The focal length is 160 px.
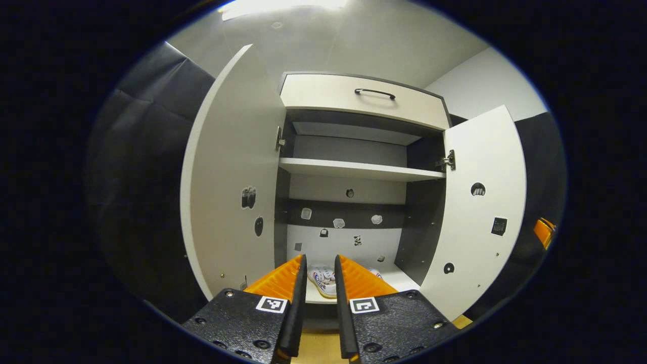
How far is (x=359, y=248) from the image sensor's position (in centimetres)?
60.9

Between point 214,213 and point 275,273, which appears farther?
point 214,213

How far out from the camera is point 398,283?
42.8 centimetres

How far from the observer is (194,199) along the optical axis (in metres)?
0.10

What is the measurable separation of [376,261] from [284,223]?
43.3 cm

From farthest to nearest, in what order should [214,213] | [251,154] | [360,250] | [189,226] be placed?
[360,250] → [251,154] → [214,213] → [189,226]

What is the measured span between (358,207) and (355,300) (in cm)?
57.2

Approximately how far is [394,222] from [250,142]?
62.5 cm

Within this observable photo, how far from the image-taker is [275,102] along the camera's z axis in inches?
10.78

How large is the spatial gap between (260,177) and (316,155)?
396mm

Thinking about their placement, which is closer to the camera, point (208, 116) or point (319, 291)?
point (208, 116)

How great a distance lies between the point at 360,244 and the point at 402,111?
1.853 ft

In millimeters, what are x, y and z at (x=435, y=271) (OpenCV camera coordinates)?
(330, 293, 323)

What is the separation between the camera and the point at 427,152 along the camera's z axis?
1.563 ft

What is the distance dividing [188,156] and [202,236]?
0.259ft

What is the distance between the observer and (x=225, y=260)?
0.456ft

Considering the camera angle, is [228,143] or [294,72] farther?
[294,72]

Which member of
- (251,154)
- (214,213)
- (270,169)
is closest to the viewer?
(214,213)

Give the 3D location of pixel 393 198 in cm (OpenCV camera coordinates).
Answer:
(29.1, 6.7, 62.7)

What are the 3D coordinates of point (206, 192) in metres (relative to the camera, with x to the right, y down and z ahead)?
(-0.105, 0.008, 0.118)

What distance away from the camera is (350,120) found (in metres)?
0.41

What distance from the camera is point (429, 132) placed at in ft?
1.30

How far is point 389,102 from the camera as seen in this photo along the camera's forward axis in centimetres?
35.7
